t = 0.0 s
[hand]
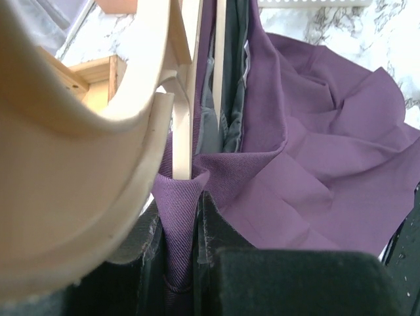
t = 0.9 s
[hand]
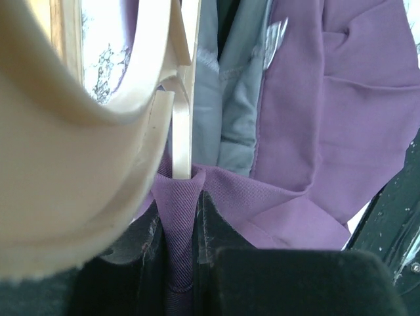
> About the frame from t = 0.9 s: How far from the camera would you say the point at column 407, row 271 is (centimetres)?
35.9 centimeters
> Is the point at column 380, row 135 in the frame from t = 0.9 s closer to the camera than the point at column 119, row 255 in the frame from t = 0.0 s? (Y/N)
N
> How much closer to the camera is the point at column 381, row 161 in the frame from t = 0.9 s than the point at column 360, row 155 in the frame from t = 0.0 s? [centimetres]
5.2 centimeters
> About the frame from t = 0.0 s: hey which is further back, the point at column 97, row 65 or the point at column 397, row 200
The point at column 97, row 65
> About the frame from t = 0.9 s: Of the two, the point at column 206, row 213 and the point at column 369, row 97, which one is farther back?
The point at column 369, row 97
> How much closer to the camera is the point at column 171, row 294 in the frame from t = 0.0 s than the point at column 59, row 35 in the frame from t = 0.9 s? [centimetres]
26.6 centimeters
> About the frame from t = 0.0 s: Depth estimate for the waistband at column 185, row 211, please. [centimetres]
9.8 centimeters
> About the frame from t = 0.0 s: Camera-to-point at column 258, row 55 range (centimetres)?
32.6 centimeters
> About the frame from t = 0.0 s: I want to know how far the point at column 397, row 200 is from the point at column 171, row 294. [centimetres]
38.4 centimeters
